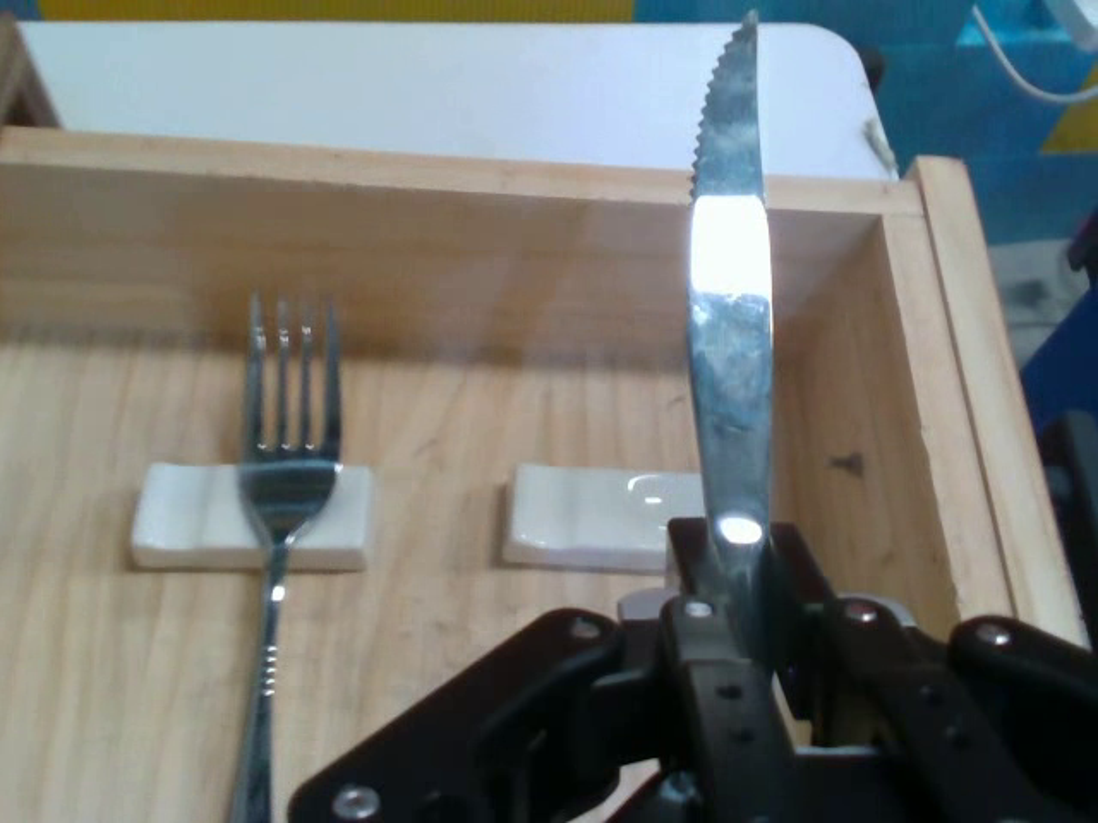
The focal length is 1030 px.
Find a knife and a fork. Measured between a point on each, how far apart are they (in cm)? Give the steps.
Knife: at (729, 232), depth ≈ 18.9 cm
Fork: at (283, 479), depth ≈ 34.0 cm
Offset across the image ≈ 13.2 cm
Depth offset = 34.0 - 18.9 = 15.1 cm
Distance = √(offset across the image² + depth offset²) = √(13.2² + 15.1²) = 20.1 cm
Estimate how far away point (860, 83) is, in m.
0.55
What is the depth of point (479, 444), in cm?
38.1
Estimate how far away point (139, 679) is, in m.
0.33
